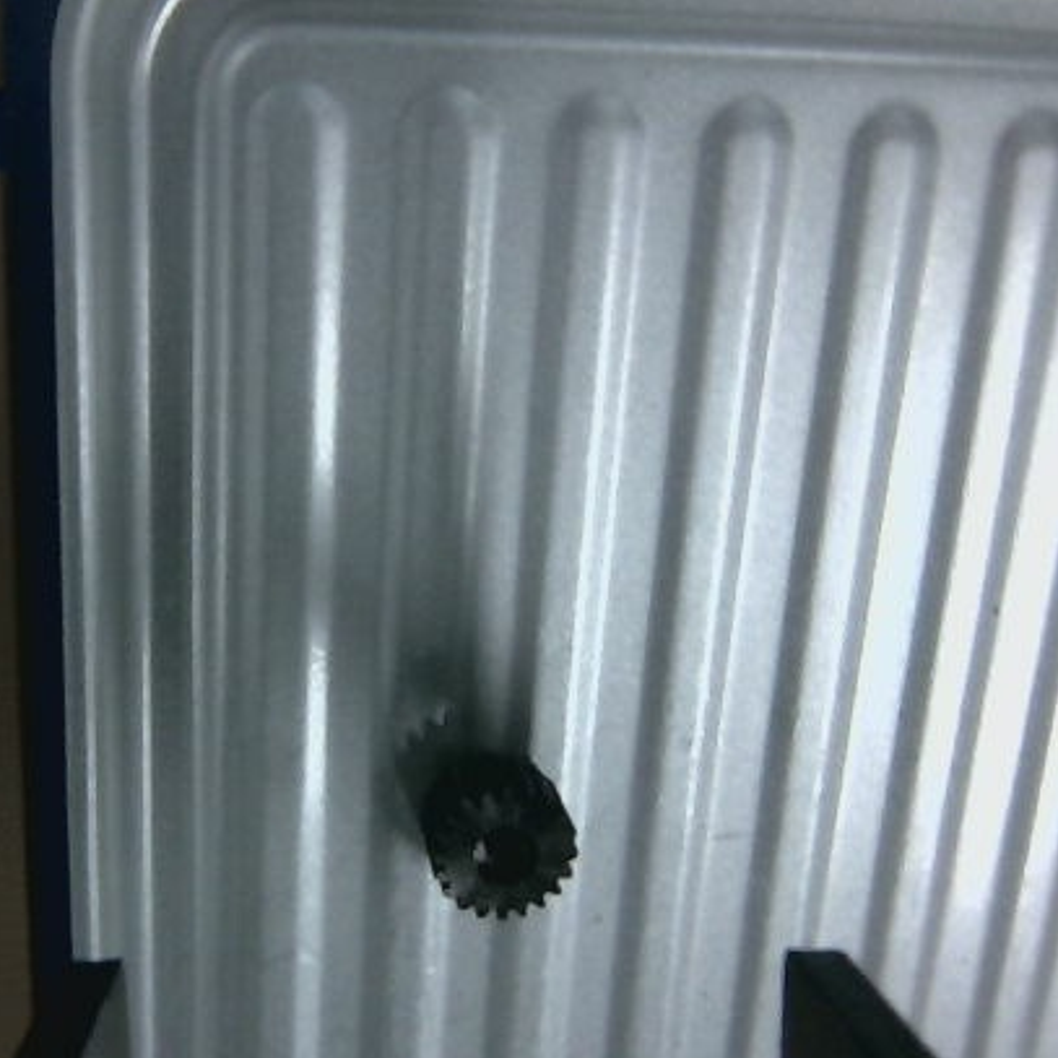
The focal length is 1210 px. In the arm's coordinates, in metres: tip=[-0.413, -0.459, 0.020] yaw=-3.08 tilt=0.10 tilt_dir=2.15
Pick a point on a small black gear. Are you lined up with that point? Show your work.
Small black gear: at (500, 833)
Where the gripper would land: (425, 890)
Offset right in the picture ≈ 0.010 m
Offset up in the picture ≈ 0.014 m
Picture right, in the arm's axes = (cos(yaw), sin(yaw)) = (cos(-3.08), sin(-3.08)) = (-0.998, -0.062)
Picture up, in the arm's axes = (-sin(yaw), cos(yaw)) = (0.062, -0.998)
Move = offset right · picture right + offset up · picture up = 0.010 · (-0.998, -0.062) + 0.014 · (0.062, -0.998) = (-0.009, -0.015) m
New position = tip + move = (-0.413, -0.459) + (-0.009, -0.015) = (-0.422, -0.474) m
Distance to move = √((-0.009)² + (-0.015)²) = 0.017 m
Lined up (within 0.02 m)? 0.017 < 0.02, so yes
